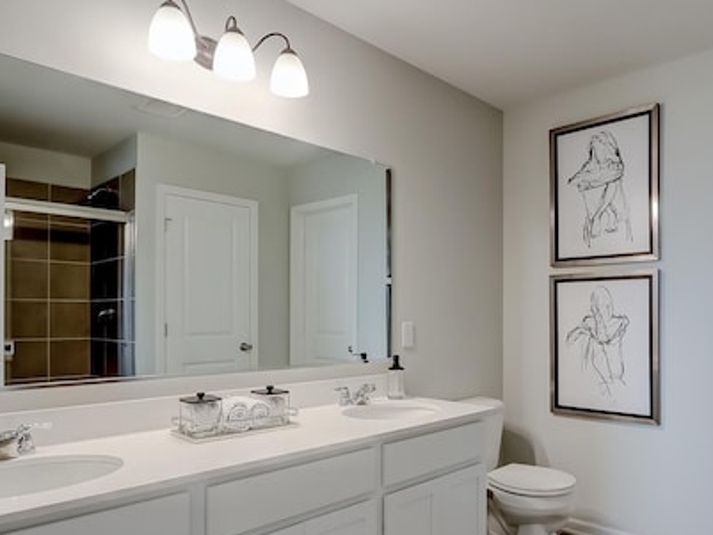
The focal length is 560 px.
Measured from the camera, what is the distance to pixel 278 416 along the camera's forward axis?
1885 mm

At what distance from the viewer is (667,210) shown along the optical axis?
8.44 ft

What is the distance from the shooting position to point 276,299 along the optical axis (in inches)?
86.8

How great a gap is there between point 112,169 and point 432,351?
64.1 inches

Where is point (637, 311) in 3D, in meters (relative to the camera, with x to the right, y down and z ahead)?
(1.40, 0.22, 2.65)

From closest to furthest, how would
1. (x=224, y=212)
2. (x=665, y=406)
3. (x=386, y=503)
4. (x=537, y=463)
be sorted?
(x=386, y=503), (x=224, y=212), (x=665, y=406), (x=537, y=463)

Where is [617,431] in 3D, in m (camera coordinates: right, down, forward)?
(1.34, 0.84, 2.70)

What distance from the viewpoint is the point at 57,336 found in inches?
67.1

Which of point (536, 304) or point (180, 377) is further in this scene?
point (536, 304)

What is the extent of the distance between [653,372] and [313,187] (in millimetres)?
1827

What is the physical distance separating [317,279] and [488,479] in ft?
4.02

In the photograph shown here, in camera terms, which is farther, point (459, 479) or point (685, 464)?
point (685, 464)

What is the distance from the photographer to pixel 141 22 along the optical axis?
6.22 feet

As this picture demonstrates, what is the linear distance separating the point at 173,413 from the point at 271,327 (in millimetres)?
474

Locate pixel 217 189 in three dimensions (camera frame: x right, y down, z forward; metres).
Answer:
(-0.49, -0.28, 2.10)

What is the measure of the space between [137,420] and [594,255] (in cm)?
223

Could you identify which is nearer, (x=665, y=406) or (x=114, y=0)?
(x=114, y=0)

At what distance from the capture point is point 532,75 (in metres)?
2.83

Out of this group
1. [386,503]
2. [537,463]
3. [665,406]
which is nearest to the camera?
[386,503]

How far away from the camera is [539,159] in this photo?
10.2 feet

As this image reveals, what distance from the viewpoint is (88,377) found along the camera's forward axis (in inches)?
68.4

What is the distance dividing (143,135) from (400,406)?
1.37 m

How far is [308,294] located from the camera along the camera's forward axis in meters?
2.30
